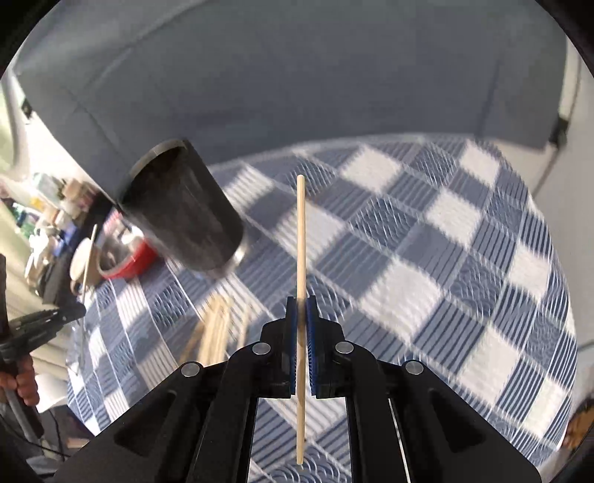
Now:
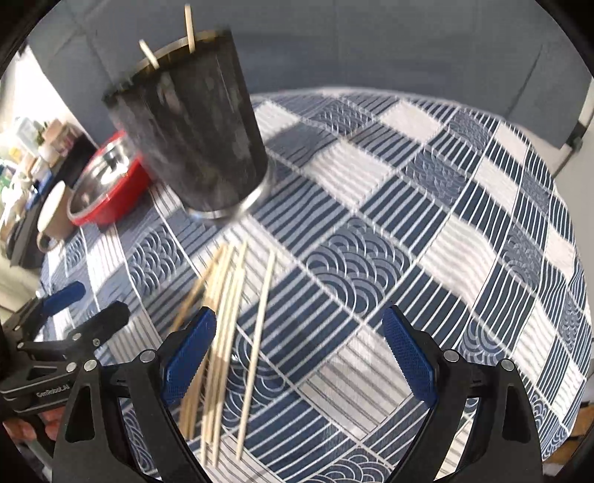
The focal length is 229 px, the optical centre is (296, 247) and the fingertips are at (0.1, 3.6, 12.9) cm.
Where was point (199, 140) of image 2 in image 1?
[182, 231]
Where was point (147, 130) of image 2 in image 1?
[145, 227]
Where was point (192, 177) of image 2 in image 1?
[183, 252]
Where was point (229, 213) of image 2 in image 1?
[217, 272]
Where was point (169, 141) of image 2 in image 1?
[160, 231]
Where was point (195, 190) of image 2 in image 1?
[188, 258]
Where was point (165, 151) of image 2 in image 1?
[160, 237]
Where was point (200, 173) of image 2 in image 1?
[189, 250]
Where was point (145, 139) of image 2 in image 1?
[144, 229]
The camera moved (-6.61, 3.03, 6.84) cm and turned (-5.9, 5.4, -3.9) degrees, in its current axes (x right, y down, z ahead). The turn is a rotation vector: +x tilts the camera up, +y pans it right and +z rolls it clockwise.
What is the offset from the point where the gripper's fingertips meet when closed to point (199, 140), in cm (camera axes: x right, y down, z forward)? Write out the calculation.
Same point in image 1: (182, 231)
Lens distortion: too large to triangulate
Depth ≈ 13.5 cm
Right of the camera ≈ -6.7 cm
Down from the camera ≈ -7.4 cm
Offset = (right, down, depth) − fingertips = (-6.7, -7.4, 13.5) − (0.1, 3.6, 12.9) = (-6.8, -11.0, 0.6) cm
Between the fingers? no
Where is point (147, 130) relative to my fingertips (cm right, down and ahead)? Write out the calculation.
Same point in image 1: (145, 227)
Lens distortion: too large to triangulate
Depth ≈ 11.1 cm
Right of the camera ≈ -9.7 cm
Down from the camera ≈ -7.7 cm
Offset = (right, down, depth) − fingertips = (-9.7, -7.7, 11.1) − (0.1, 3.6, 12.9) = (-9.8, -11.3, -1.8) cm
Between the fingers? no
